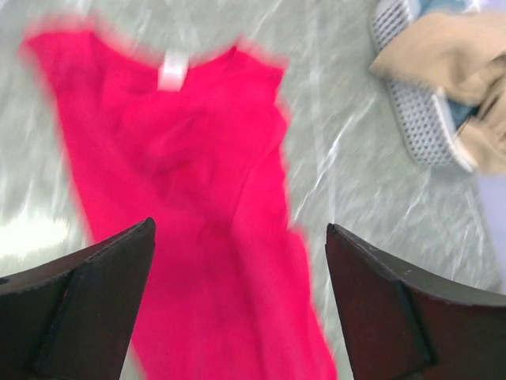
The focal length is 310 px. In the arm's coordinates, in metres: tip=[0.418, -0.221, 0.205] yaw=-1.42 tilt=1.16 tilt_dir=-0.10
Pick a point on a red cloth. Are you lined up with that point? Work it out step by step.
Red cloth: at (188, 157)
Spot straight below the gripper: (158, 242)
Error right in the image ~ 0.023 m
Error up in the image ~ 0.087 m
Image right, in the arm's axes = (cos(yaw), sin(yaw)) = (cos(-1.42), sin(-1.42)) = (0.150, -0.989)
Image up, in the arm's axes = (-sin(yaw), cos(yaw)) = (0.989, 0.150)
Move = error right * image right + error up * image up = 0.023 * (0.150, -0.989) + 0.087 * (0.989, 0.150) = (0.089, -0.010) m
Goal = tip + move = (0.418, -0.221) + (0.089, -0.010) = (0.507, -0.231) m
Distance to move = sqrt(0.089**2 + (-0.010)**2) = 0.090 m
Lined up (within 0.02 m)? 0.090 >= 0.02, so no
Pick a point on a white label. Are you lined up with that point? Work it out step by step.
White label: at (172, 71)
Spot straight below the gripper: (158, 242)
Error right in the image ~ 0.003 m
Error up in the image ~ 0.188 m
Image right, in the arm's axes = (cos(yaw), sin(yaw)) = (cos(-1.42), sin(-1.42)) = (0.150, -0.989)
Image up, in the arm's axes = (-sin(yaw), cos(yaw)) = (0.989, 0.150)
Move = error right * image right + error up * image up = 0.003 * (0.150, -0.989) + 0.188 * (0.989, 0.150) = (0.186, 0.025) m
Goal = tip + move = (0.418, -0.221) + (0.186, 0.025) = (0.604, -0.196) m
Distance to move = sqrt(0.186**2 + 0.025**2) = 0.188 m
Lined up (within 0.02 m)? 0.188 >= 0.02, so no
